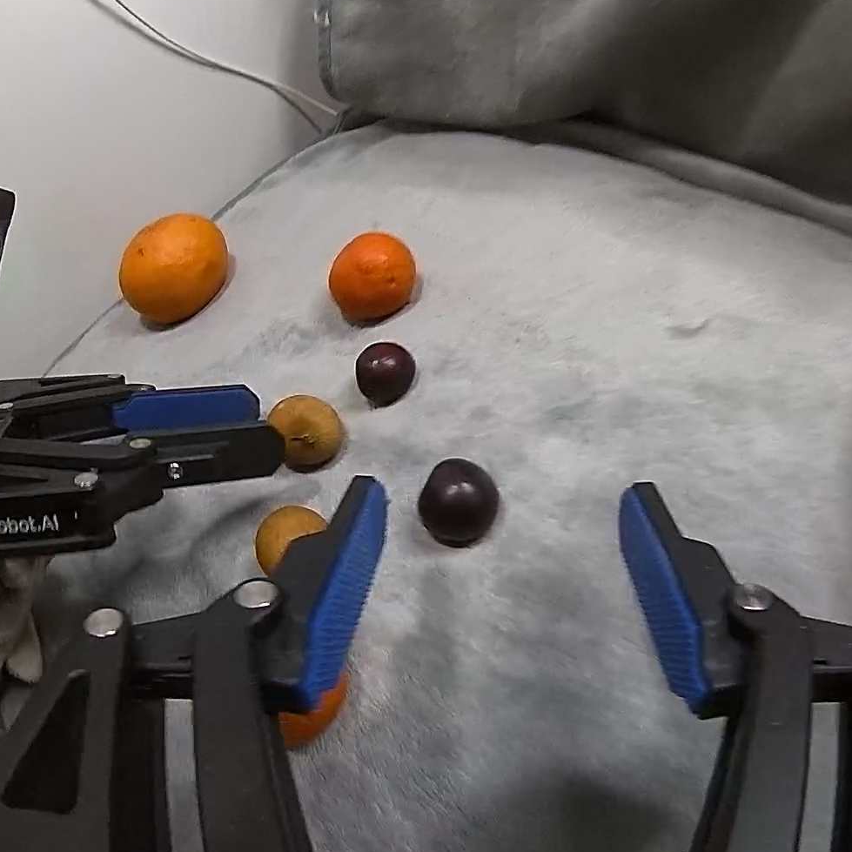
I want to know how far the dark plum located at [457, 506] is from the camera. [cm] Leave out the unit. 15.0
2 centimeters wide hole, the small orange fruit located at [374, 271] pass or not Nope.
From this photo, how wide is the dark plum located at [457, 506]? [cm] Leave out the unit. 2.3
Checking: how far is the small orange fruit located at [374, 271] from my camera right now? [cm] Leave out the unit. 22.1
please estimate depth for the orange-coloured fruit located at [171, 271]
[cm] Leave out the unit. 25.4
